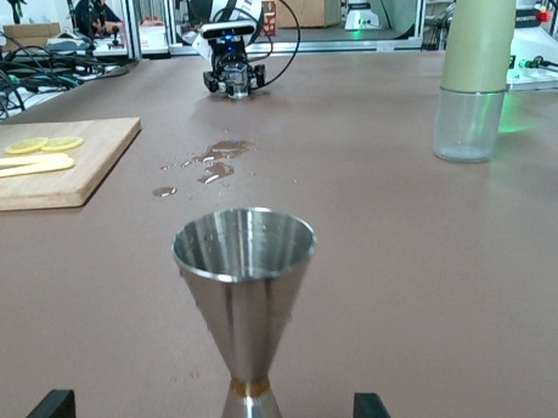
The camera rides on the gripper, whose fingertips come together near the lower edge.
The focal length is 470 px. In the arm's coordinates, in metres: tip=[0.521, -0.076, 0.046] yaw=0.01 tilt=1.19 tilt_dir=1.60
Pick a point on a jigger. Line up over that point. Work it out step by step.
Jigger: at (244, 363)
Where the gripper would land: (216, 400)
Gap right in the image ≈ 0.010 m
Gap up in the image ≈ 0.007 m
Image right, in the arm's axes = (cos(yaw), sin(yaw)) = (cos(0.01), sin(0.01)) = (1.000, 0.010)
Image up, in the arm's axes = (-sin(yaw), cos(yaw)) = (-0.010, 1.000)
Move = gap right × image right + gap up × image up = 0.010 × (1.000, 0.010) + 0.007 × (-0.010, 1.000) = (0.010, 0.007) m
Goal = tip + move = (0.521, -0.076) + (0.010, 0.007) = (0.531, -0.069) m
Distance to move = √(0.010² + 0.007²) = 0.012 m
Lined up already (within 0.02 m)? 0.012 < 0.02, so yes
